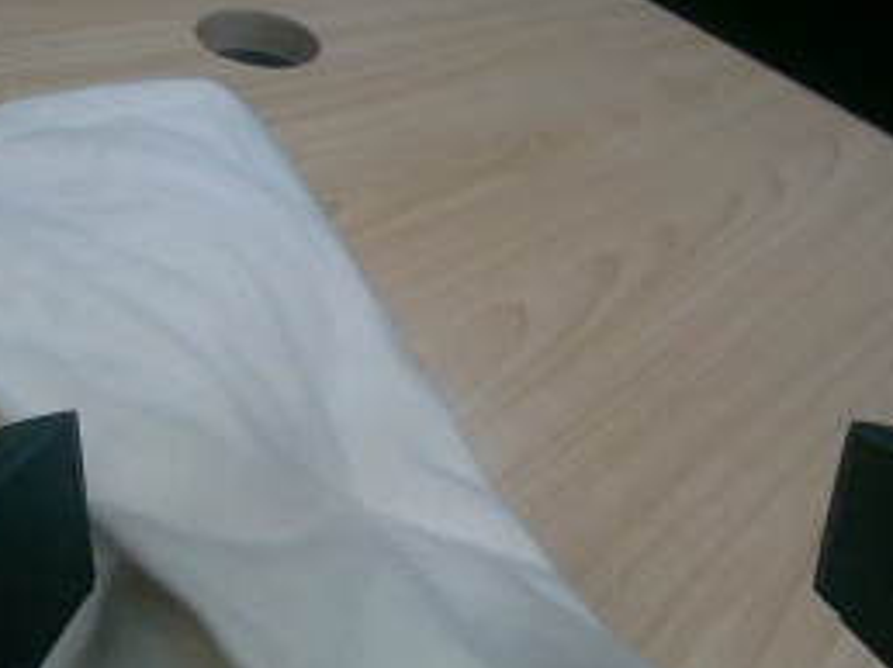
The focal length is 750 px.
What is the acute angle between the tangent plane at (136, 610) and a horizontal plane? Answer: around 26°
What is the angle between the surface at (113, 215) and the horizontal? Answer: around 5°
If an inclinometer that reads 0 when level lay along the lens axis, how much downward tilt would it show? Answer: around 42°
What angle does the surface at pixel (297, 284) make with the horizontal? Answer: around 24°
